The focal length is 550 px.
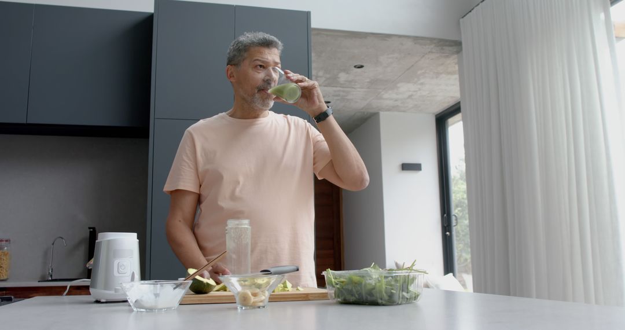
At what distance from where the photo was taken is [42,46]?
3.22m

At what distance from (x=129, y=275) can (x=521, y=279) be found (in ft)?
8.83

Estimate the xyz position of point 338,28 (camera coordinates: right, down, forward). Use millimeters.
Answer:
(180, -957, 3832)

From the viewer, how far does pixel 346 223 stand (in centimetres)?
736

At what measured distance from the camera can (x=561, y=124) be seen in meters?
3.03

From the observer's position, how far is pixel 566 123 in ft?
9.78

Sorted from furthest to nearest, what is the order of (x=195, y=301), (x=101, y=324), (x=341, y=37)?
(x=341, y=37), (x=195, y=301), (x=101, y=324)

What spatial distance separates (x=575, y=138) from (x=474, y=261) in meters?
1.33

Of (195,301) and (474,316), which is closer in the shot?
(474,316)

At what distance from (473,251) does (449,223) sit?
2.10 meters

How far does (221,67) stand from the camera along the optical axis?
3.26m

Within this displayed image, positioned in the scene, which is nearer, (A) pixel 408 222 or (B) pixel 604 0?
(B) pixel 604 0

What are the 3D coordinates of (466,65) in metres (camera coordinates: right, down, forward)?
(1.12, -0.73, 3.99)

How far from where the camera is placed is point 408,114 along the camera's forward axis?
6.22 m

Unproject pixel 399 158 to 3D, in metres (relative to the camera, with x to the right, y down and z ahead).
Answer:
(0.96, -0.07, 6.06)

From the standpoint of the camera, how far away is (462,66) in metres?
4.22

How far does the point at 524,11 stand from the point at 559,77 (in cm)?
54

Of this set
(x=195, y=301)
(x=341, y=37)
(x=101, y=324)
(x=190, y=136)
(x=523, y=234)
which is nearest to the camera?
(x=101, y=324)

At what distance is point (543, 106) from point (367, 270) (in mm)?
2520

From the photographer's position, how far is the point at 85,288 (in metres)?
3.03

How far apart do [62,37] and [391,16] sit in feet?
7.18

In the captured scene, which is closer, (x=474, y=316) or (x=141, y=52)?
(x=474, y=316)

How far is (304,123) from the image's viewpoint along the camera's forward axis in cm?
195
